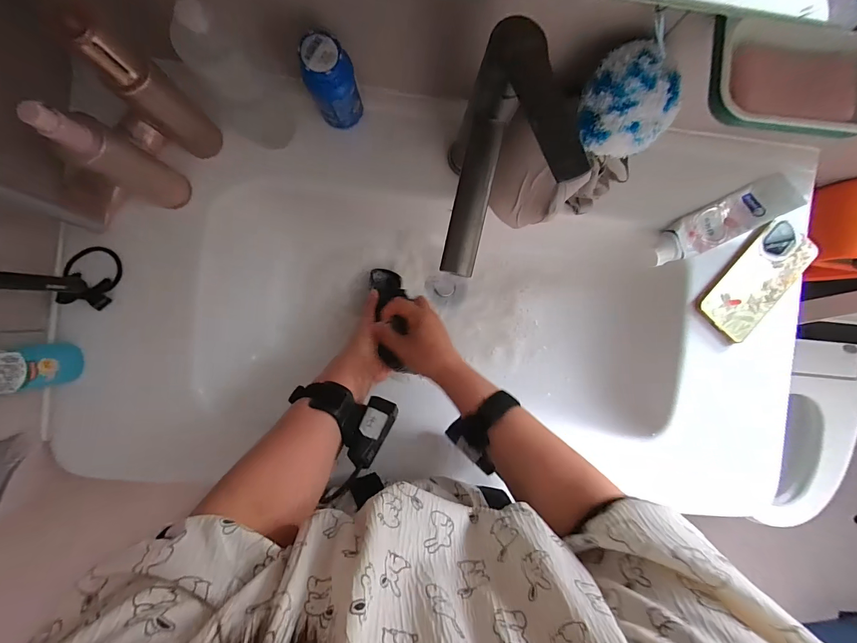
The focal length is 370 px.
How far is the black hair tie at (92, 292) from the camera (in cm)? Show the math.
Edges: (109, 248), (92, 307)
Real size across the line of sight ≈ 6.8 cm
Size in pixels = √((109 - 92)² + (307 - 248)²) = 61 px
Depth = focal length × real size / size in pixels = 370 × 6.8 / 61 = 41.2 cm
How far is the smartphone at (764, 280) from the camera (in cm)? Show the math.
Edges: (799, 233), (714, 328)
Real size across the line of sight ≈ 15.9 cm
Size in pixels = √((799 - 714)² + (328 - 233)²) = 127 px
Depth = focal length × real size / size in pixels = 370 × 15.9 / 127 = 46.3 cm
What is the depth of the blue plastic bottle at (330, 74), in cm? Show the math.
Edges: (317, 30), (342, 129)
Real size across the line of sight ≈ 10.4 cm
Size in pixels = √((342 - 317)² + (129 - 30)²) = 102 px
Depth = focal length × real size / size in pixels = 370 × 10.4 / 102 = 37.7 cm
